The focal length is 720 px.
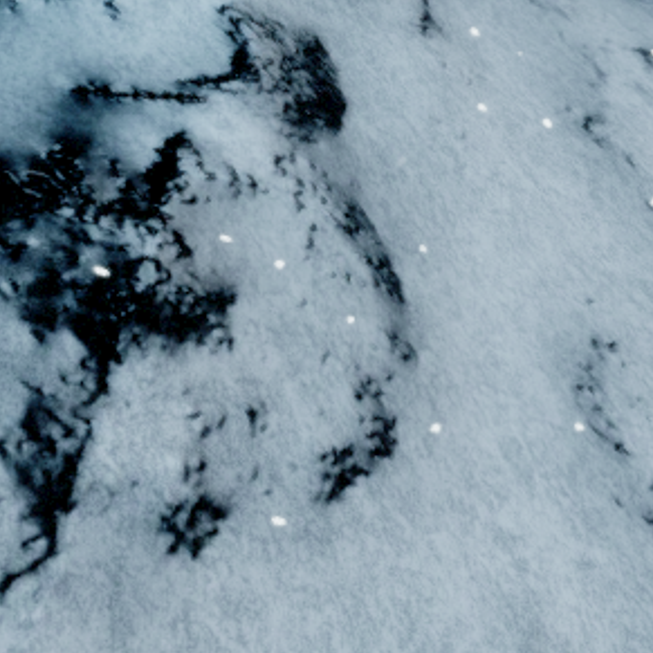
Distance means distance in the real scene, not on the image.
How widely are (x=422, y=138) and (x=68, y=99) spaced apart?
8.90ft

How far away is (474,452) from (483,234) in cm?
166

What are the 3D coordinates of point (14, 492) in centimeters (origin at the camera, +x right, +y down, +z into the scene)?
(-124, 64, 285)

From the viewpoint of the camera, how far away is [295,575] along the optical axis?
11.1 feet

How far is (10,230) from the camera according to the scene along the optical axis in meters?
3.23

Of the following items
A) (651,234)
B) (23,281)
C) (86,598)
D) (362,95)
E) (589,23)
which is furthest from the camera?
(589,23)

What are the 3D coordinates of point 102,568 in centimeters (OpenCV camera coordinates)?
(-89, 92, 292)

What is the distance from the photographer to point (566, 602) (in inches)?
167

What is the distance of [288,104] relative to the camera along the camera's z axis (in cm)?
457

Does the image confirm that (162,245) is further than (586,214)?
No

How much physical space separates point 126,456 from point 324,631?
112 centimetres

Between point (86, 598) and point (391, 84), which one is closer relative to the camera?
point (86, 598)

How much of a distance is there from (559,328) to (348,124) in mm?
1951

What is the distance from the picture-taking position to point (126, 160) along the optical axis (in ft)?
12.2

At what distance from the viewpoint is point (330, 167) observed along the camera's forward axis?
457 centimetres

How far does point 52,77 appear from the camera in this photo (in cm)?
379

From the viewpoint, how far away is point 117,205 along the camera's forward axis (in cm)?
352

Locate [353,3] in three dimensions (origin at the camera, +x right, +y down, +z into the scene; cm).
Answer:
(23, -265, 562)

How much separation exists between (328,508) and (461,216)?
248cm

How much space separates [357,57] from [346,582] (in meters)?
3.66

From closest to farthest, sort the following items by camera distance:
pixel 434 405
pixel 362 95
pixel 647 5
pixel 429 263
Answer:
pixel 434 405
pixel 429 263
pixel 362 95
pixel 647 5

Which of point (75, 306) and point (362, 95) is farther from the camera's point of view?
point (362, 95)

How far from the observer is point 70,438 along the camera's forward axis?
302cm
